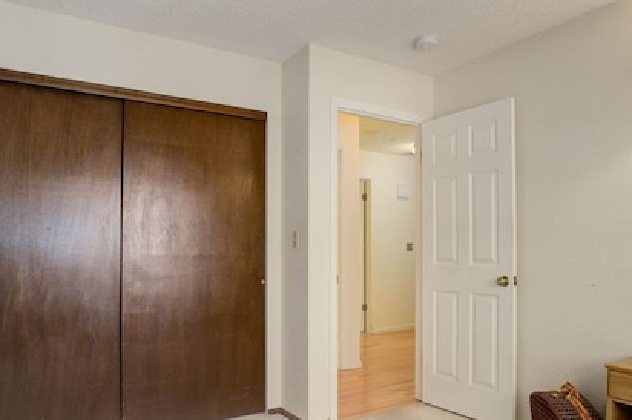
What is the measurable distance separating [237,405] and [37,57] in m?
2.35

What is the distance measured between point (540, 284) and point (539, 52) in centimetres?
139

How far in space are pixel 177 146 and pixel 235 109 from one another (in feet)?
1.51

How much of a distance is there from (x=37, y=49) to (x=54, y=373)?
176cm

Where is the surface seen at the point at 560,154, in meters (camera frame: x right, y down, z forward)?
(1.42, -0.32, 2.86)

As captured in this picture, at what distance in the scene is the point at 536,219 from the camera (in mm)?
2977

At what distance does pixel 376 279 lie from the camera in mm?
6718

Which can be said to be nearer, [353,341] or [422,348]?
[422,348]

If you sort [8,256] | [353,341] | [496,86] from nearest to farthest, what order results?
[8,256] → [496,86] → [353,341]

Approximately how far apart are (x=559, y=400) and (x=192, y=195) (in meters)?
2.42

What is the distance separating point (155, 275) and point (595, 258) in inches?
99.8

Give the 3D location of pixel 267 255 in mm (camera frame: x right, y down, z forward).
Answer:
(-326, 316, 3460)

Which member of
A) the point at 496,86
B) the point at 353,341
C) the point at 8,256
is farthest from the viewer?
the point at 353,341

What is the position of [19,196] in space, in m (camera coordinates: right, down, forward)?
(-1.57, -0.06, 2.79)

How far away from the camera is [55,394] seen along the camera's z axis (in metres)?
2.79

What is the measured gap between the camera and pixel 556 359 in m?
2.79

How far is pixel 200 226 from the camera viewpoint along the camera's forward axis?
325 centimetres

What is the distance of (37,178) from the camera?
284cm

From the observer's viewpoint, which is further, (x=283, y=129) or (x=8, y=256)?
(x=283, y=129)

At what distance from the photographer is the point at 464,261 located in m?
3.28

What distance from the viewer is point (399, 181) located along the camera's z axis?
707 cm

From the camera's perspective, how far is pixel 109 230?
118 inches

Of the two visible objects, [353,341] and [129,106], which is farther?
[353,341]
